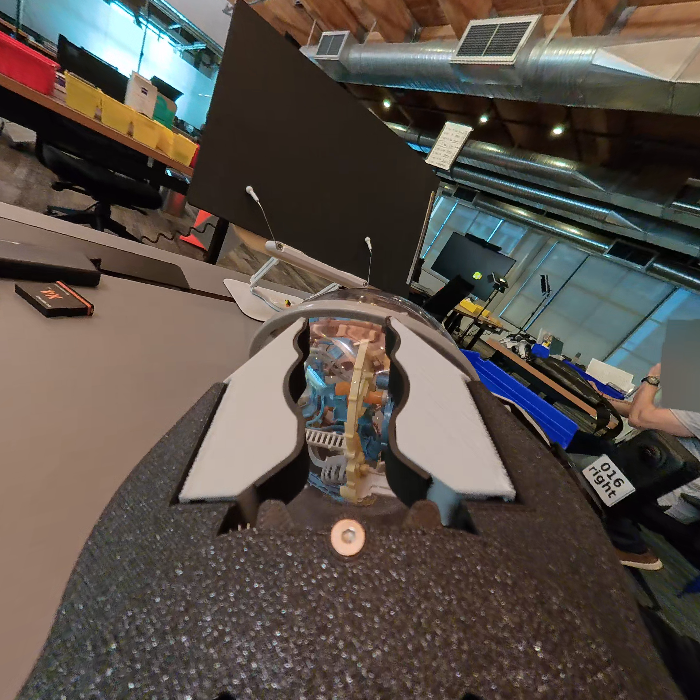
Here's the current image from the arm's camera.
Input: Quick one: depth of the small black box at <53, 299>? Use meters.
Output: 0.312
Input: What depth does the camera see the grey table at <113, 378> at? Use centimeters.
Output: 28.1
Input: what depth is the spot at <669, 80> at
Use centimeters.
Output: 187.4
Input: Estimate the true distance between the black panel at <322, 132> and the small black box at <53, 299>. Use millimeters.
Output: 450
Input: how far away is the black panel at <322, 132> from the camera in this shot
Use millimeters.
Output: 495
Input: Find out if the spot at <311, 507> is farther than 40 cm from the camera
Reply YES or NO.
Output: NO
